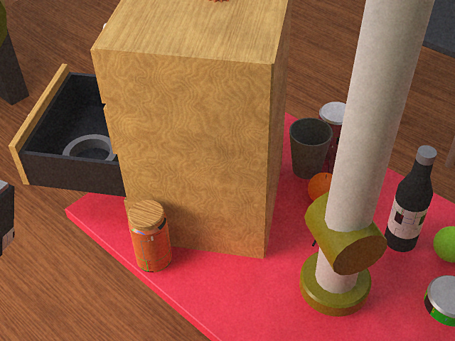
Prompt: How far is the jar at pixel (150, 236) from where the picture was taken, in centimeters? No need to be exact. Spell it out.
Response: ninety-eight centimetres

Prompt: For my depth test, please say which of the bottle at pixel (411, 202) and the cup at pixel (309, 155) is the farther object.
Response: the cup

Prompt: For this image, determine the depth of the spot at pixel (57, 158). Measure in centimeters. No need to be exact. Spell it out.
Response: one hundred centimetres

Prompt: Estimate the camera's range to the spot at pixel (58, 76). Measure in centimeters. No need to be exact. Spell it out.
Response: one hundred fourteen centimetres

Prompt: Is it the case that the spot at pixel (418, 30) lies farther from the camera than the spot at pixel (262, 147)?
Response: no

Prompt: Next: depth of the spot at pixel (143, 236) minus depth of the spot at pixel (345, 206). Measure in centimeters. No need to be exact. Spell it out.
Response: fifteen centimetres

